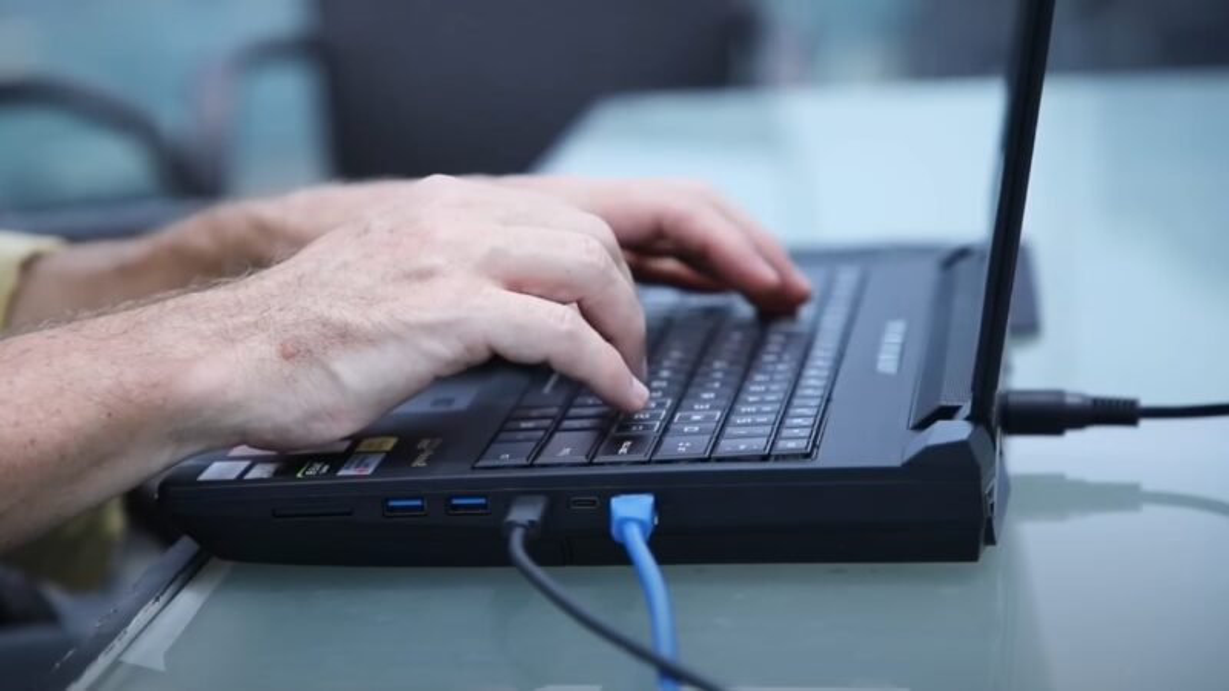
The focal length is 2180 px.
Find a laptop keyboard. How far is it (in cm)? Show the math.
Position in the image: (696, 389)
Endpoints: (475, 466), (844, 340)
Size in pixels = √((844 − 475)² + (466 − 340)²) = 390 px
Real size ≈ 13.3 cm
Depth = focal length × real size ÷ size in pixels = 2180 × 13.3 ÷ 390 = 74.3 cm
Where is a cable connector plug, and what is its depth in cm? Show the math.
Position in the image: (1062, 412)
Endpoints: (999, 413), (1139, 410)
Size in pixels = √((1139 − 999)² + (413 − 410)²) = 140 px
Real size ≈ 4.9 cm
Depth = focal length × real size ÷ size in pixels = 2180 × 4.9 ÷ 140 = 76.3 cm
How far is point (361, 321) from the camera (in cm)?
72.0
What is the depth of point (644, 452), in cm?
69.1
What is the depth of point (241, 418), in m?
0.705
